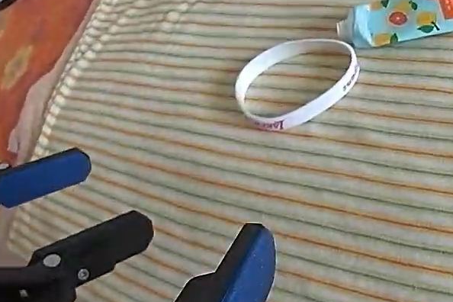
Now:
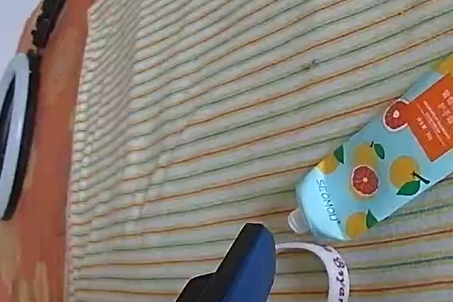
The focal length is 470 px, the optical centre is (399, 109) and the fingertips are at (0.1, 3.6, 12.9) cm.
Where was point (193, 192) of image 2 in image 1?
[252, 3]
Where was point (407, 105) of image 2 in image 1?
out of view
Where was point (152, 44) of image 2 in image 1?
out of view
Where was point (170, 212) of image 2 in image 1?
[222, 12]
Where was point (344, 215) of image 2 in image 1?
[376, 32]
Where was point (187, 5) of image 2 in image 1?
out of view
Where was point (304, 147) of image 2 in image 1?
out of view
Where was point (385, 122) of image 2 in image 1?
out of view
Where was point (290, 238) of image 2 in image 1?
[330, 37]
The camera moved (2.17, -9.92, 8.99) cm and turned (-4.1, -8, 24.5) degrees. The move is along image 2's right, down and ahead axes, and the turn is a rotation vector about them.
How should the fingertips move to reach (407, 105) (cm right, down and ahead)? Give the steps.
Match in image 1: out of view, so can't triangulate
Depth by eye ≈ 16.9 cm
Right of the camera = (x - centre x) × depth / focal length = (407 - 399) × 16.9 / 470 = 0.3 cm
Down from the camera = (y - centre y) × depth / focal length = (105 - 109) × 16.9 / 470 = -0.1 cm
Offset = (right, down, depth) - fingertips = (0.3, -0.1, 16.9) - (0.1, 3.6, 12.9) = (0.2, -3.7, 4.0) cm
Is that point where the fingertips would close? no
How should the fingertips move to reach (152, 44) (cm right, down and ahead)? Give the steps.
Match in image 1: out of view, so can't triangulate
Depth by eye ≈ 28.8 cm
Right of the camera ≈ -16.9 cm
Down from the camera ≈ -4.5 cm
Offset = (right, down, depth) - fingertips = (-16.9, -4.5, 28.8) - (0.1, 3.6, 12.9) = (-17.0, -8.1, 15.9) cm
Is that point where the fingertips would close? no
